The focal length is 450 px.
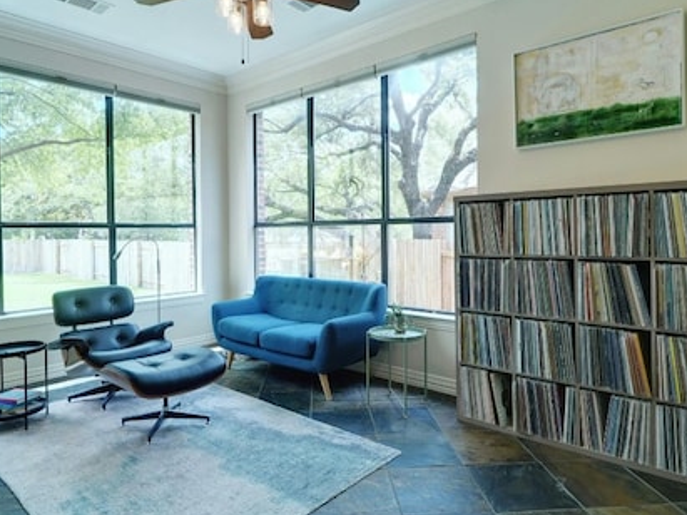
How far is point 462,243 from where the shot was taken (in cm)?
304

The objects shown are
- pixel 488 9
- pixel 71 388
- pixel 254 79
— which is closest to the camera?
pixel 488 9

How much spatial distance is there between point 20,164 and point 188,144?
5.31ft

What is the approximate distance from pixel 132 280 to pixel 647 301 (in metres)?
4.35

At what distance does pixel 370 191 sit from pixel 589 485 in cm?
269

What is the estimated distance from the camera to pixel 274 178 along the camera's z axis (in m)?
4.97

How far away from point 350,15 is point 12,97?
2.90 metres

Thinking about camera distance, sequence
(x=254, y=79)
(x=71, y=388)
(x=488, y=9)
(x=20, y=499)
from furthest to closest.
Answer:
(x=254, y=79), (x=71, y=388), (x=488, y=9), (x=20, y=499)

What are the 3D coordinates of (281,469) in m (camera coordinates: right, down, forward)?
(-0.33, 1.12, 2.47)

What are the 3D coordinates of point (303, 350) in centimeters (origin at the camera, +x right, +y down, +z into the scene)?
(-30, 70, 349)

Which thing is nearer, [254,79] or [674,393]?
[674,393]

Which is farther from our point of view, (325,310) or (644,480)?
(325,310)

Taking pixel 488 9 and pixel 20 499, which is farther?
pixel 488 9

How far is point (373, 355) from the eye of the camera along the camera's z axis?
3.85m

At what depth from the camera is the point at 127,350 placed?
3.41 metres

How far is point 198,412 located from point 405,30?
332 cm

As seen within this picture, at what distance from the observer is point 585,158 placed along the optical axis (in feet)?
9.11

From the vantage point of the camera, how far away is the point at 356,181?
4207 millimetres

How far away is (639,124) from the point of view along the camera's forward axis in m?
2.54

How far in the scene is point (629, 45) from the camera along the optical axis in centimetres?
252

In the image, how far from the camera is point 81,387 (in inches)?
151

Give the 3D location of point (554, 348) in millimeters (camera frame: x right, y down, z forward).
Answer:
(1223, 523, 2651)

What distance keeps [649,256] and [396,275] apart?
1.99 m
